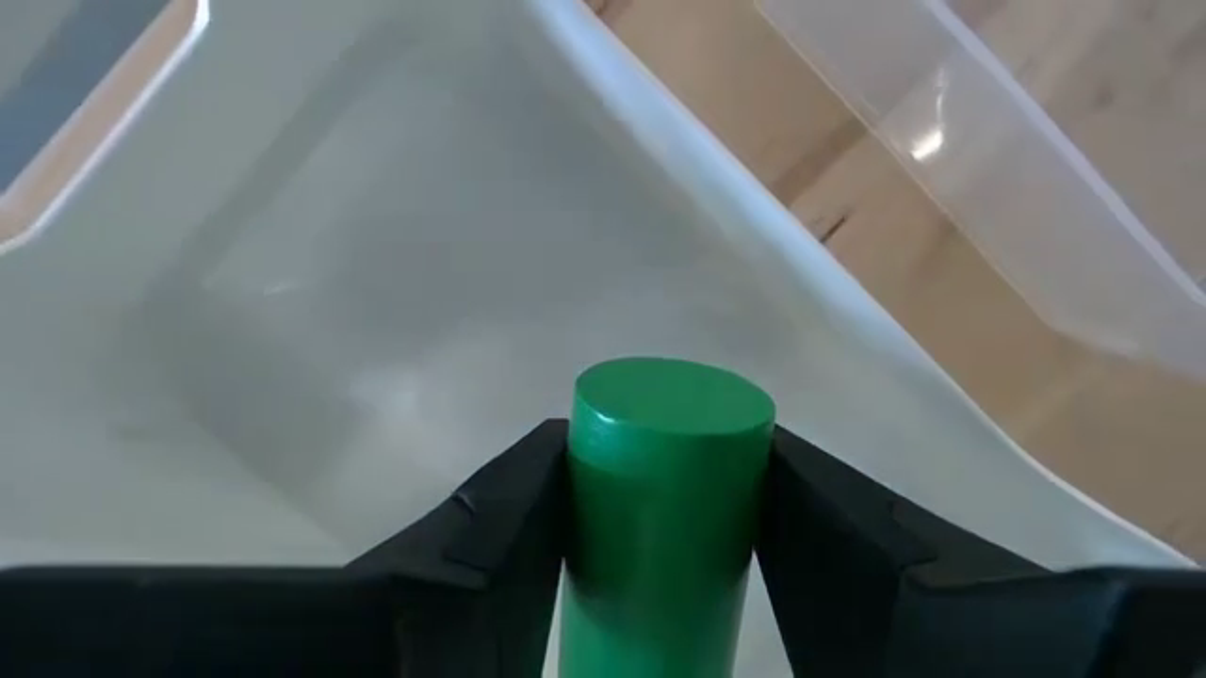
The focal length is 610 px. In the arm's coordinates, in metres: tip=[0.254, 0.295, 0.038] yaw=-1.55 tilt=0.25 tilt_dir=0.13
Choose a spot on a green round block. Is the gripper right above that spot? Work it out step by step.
Green round block: pixel (673, 473)
Going straight down, the gripper lands at: (663, 451)
Gap right in the picture ≈ 0.000 m
Gap up in the picture ≈ 0.005 m, after correcting for the viewing angle (in raw pixels, the point is below the landing spot)
Picture right, in the arm's axes = (cos(yaw), sin(yaw)) = (cos(-1.55), sin(-1.55)) = (0.021, -1.000)
Picture up, in the arm's axes = (-sin(yaw), cos(yaw)) = (1.000, 0.021)
Move = gap right * picture right + gap up * picture up = 0.000 * (0.021, -1.000) + 0.005 * (1.000, 0.021) = (0.005, 0.000) m
New position = tip + move = (0.254, 0.295) + (0.005, 0.000) = (0.259, 0.295) m
Distance to move = sqrt(0.005^2 + 0.000^2) = 0.005 m
Lined up (within 0.02 m)? 0.005 < 0.02, so yes
